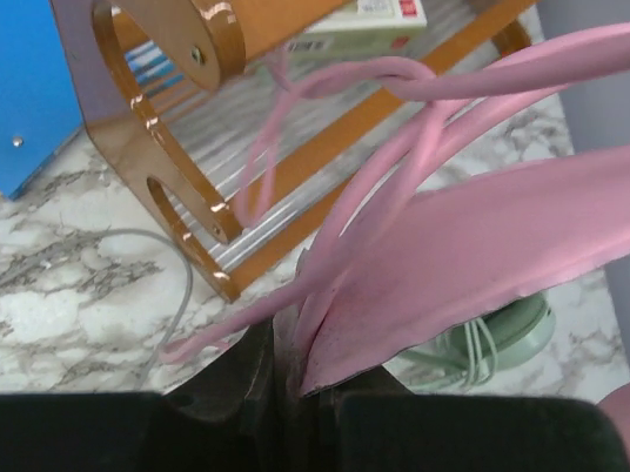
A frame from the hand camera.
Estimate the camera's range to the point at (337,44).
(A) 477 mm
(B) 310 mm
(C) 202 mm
(B) 310 mm
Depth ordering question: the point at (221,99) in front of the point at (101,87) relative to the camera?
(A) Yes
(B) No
(B) No
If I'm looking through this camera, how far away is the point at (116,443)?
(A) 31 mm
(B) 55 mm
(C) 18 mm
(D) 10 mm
(A) 31 mm
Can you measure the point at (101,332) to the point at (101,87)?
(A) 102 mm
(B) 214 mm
(B) 214 mm
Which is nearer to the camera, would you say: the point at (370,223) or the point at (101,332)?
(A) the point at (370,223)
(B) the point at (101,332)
(A) the point at (370,223)
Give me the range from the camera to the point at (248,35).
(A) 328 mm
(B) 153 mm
(B) 153 mm
